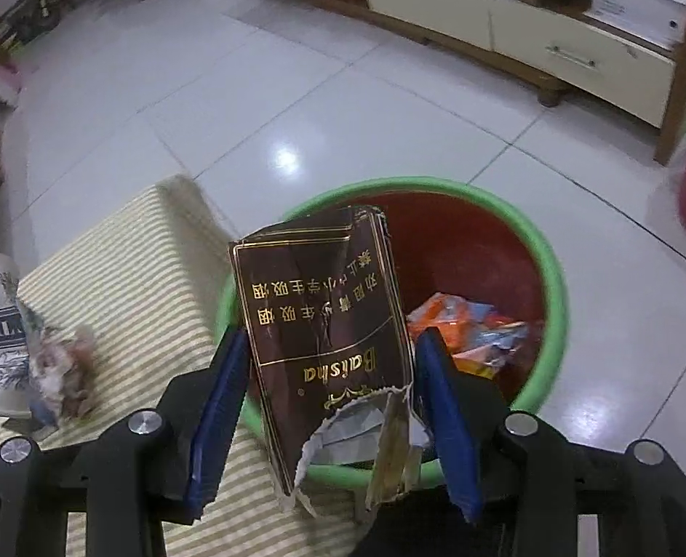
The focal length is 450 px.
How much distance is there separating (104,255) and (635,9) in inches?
40.19

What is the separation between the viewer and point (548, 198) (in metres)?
0.854

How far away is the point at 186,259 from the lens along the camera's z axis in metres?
0.433

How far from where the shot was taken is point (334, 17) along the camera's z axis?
1.441 meters

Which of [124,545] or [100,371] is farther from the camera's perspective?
[100,371]

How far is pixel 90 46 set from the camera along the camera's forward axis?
2167 millimetres

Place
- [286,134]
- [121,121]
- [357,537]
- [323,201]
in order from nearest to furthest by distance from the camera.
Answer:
1. [357,537]
2. [323,201]
3. [286,134]
4. [121,121]

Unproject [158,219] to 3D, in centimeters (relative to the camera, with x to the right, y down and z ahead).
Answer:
(-20.2, -6.2, 45.8)

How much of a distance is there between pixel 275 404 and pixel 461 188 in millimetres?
271

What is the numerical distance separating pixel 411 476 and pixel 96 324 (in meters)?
0.391

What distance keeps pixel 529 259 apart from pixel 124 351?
0.358 meters

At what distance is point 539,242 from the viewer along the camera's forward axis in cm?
29.3

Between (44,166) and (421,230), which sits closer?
(421,230)

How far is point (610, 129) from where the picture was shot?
88.8 centimetres

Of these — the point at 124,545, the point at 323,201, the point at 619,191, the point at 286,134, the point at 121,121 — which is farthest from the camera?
the point at 121,121

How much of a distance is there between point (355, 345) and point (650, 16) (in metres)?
0.947

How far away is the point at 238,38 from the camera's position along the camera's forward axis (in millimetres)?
1561

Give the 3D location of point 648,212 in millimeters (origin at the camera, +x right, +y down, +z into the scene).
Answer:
(637, -118, 767)

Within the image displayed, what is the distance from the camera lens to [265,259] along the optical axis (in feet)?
0.440

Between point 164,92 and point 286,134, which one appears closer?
point 286,134

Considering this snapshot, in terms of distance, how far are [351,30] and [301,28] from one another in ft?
0.716

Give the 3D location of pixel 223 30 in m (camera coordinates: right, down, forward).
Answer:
(-0.509, -1.050, 1.647)

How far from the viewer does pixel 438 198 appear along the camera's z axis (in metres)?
0.358
